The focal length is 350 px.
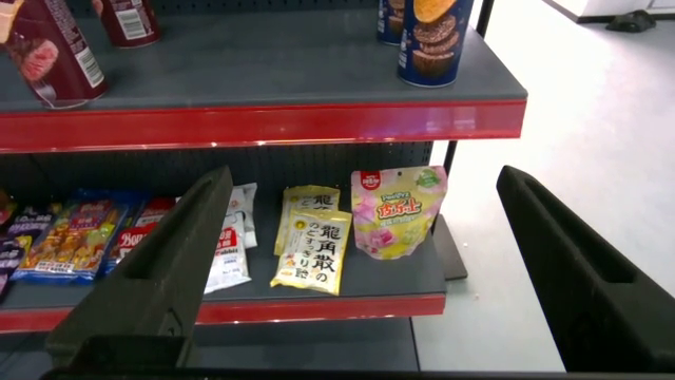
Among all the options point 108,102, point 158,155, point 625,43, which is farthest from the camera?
point 625,43

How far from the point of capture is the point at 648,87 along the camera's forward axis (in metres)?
2.378

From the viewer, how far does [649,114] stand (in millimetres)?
2166

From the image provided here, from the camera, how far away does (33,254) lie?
70.6 centimetres

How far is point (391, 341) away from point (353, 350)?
117 millimetres

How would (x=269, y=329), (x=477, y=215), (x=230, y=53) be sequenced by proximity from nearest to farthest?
(x=230, y=53), (x=269, y=329), (x=477, y=215)

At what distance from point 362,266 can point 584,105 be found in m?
2.261

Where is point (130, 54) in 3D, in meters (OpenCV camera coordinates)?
(-0.272, -0.181, 0.461)

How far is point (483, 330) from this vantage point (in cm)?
120.3

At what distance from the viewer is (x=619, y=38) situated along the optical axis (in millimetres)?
2874

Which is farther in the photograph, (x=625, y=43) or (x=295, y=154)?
(x=625, y=43)

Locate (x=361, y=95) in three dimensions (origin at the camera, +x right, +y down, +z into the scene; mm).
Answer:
(26, -98, 359)

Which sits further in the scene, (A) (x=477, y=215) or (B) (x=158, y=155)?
(A) (x=477, y=215)

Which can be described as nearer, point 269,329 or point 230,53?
point 230,53

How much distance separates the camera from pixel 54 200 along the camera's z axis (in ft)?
2.806

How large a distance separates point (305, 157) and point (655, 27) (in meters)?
3.720

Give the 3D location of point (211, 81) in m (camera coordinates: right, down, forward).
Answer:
(-0.139, -0.122, 0.391)

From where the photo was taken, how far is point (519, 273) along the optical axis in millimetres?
1355

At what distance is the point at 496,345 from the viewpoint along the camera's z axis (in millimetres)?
1171

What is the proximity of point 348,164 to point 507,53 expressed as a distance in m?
2.456

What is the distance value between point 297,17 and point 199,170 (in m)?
0.440

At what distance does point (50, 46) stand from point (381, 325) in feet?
3.288

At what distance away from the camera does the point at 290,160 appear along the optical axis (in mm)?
828
